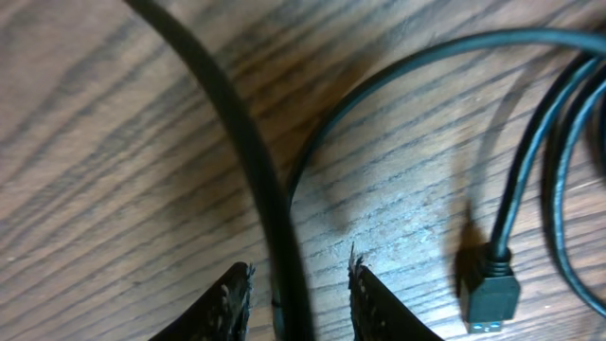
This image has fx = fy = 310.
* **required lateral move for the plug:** right
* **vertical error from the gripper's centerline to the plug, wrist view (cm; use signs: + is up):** -0.3
